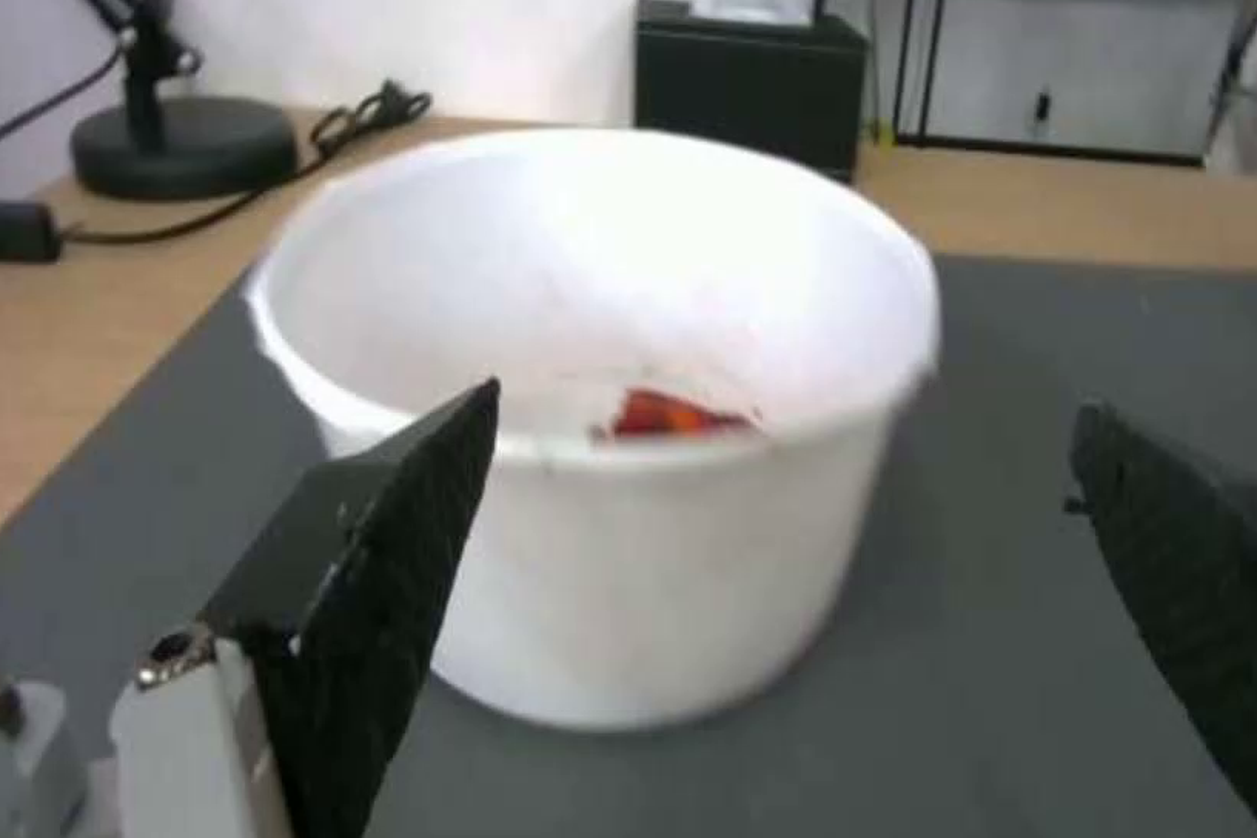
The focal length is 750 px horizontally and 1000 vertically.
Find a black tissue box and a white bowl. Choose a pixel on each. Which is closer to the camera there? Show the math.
Black tissue box: pixel (769, 88), depth: about 62.8 cm
White bowl: pixel (646, 576), depth: about 19.5 cm
Comparison: 19.5 < 62.8
Closer: white bowl
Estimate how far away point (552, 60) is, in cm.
74.5
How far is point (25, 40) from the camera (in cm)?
66.8
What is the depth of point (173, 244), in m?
0.468
